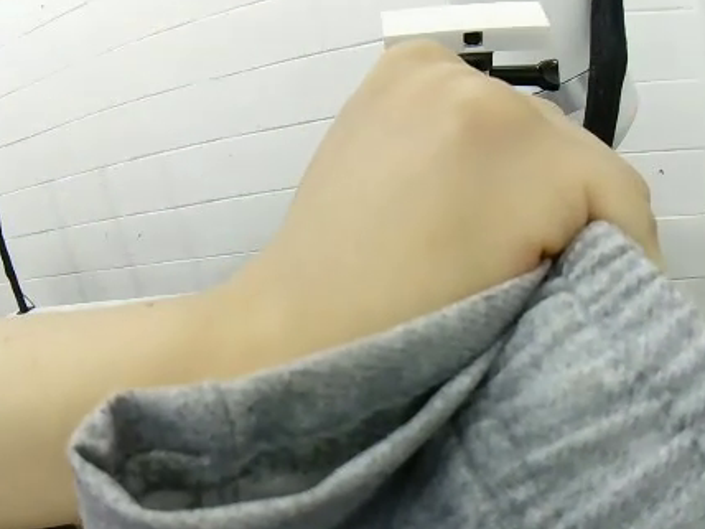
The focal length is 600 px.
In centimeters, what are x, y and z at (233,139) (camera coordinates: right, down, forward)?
(-38.3, -40.9, 187.5)

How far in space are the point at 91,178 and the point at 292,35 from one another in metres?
0.918

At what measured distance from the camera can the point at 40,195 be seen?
212.6 centimetres

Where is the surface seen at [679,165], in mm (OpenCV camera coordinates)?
(957, -305, 1553)

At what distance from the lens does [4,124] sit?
2.065 m

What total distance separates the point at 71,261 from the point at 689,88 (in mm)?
2247

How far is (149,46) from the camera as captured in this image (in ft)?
6.038

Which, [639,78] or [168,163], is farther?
[168,163]

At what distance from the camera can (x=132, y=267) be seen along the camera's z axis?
2118 millimetres

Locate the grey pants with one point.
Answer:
[582,458]

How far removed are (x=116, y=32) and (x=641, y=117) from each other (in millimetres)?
1706

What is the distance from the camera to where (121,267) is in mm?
2132

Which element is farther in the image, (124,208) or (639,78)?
(124,208)

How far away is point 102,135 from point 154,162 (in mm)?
235

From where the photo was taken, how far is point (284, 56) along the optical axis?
176.2 centimetres

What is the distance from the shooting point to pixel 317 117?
5.888ft

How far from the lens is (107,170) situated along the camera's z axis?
2.019 meters
